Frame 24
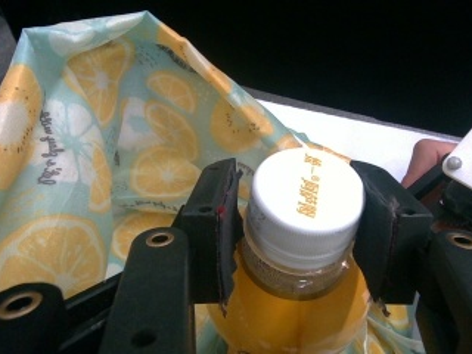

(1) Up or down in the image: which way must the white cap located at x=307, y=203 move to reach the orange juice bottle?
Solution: Down.
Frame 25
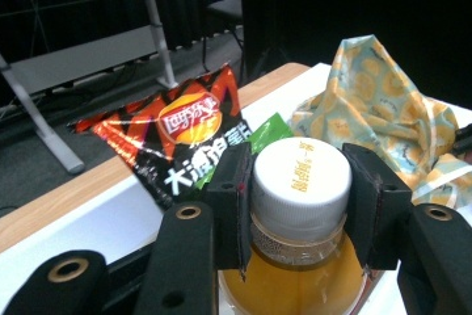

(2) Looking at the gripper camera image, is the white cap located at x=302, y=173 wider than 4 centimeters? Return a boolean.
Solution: False
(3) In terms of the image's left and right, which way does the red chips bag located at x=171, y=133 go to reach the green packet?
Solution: Right.
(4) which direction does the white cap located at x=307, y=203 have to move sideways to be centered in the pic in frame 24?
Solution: Left.
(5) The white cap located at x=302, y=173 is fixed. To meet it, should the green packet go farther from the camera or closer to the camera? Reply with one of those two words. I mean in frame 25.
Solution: Closer.
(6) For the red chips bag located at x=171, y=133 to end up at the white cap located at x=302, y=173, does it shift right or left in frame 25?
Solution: Right.
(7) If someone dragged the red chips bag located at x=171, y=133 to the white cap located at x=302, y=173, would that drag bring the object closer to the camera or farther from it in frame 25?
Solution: Closer.
